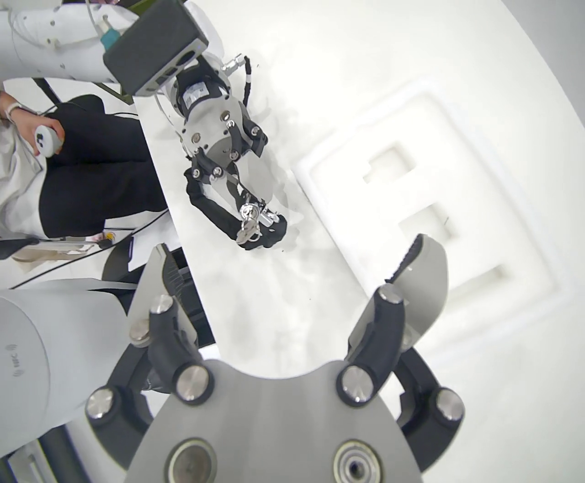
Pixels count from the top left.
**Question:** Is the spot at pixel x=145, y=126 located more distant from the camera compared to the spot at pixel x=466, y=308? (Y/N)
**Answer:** Y.

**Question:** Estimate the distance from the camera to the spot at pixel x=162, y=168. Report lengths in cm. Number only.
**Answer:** 41.1

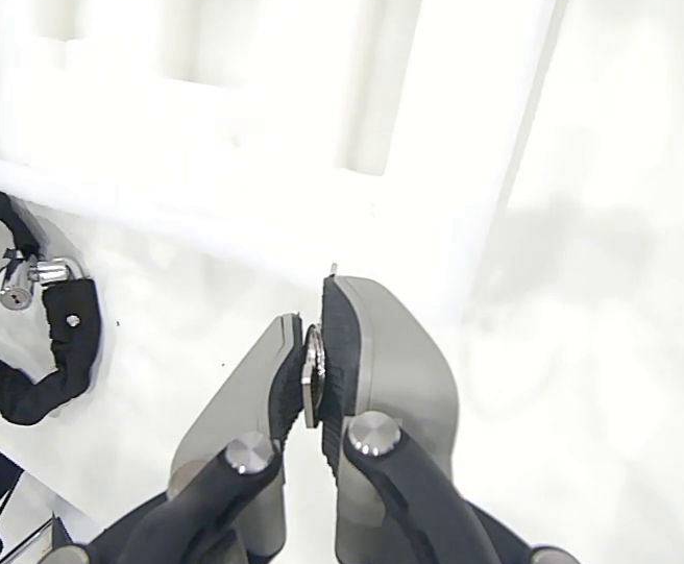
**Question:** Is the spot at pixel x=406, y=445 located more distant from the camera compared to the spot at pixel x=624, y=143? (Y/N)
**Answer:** N.

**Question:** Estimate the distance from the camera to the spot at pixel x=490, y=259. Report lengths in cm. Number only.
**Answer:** 23.6

